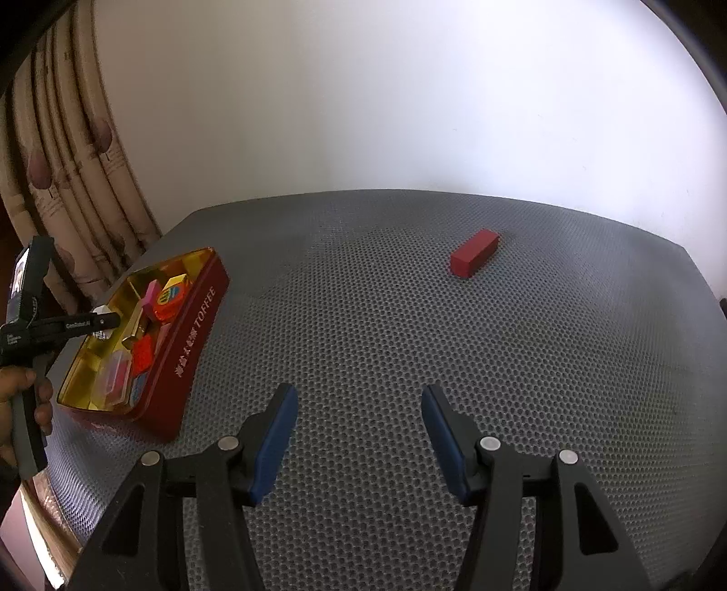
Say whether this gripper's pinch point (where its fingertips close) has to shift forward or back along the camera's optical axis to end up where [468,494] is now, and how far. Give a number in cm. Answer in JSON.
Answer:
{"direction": "back", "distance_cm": 7.0}

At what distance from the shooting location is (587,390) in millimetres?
164

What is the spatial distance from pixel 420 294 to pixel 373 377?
101mm

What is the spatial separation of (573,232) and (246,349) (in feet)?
1.503

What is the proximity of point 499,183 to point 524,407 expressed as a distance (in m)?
0.378

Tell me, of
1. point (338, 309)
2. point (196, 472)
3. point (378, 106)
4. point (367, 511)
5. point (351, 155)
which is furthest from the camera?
point (351, 155)

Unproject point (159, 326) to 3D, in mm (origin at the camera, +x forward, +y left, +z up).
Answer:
(282, 250, -22)

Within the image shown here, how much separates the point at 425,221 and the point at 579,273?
221mm

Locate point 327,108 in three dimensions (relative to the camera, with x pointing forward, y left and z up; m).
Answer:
(0.387, 0.055, 0.343)

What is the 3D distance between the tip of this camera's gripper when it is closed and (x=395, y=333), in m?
0.117

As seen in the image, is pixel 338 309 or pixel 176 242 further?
pixel 176 242

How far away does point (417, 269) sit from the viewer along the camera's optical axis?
29.7cm

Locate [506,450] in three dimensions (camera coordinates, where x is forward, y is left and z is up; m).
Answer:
(0.067, -0.044, -0.043)

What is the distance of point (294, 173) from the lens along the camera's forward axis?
0.498 metres

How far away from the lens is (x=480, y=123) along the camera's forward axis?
1.101ft

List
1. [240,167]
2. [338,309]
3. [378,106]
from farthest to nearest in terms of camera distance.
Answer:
[240,167] > [378,106] > [338,309]

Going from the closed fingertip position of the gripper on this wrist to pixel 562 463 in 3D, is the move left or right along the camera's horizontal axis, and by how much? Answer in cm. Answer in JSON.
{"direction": "right", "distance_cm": 5.9}

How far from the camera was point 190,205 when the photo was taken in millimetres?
630

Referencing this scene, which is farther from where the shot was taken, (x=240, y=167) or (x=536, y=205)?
(x=240, y=167)

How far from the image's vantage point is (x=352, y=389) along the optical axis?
0.683ft

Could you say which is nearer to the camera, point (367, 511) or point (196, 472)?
point (196, 472)

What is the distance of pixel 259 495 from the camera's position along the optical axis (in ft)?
0.201

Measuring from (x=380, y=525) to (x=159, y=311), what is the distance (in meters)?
0.299

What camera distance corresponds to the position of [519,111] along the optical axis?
0.295 metres

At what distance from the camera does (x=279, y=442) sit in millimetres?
85

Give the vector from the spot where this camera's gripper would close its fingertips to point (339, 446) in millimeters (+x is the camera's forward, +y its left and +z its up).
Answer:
(46, 15, -59)

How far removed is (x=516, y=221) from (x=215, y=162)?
0.625 meters
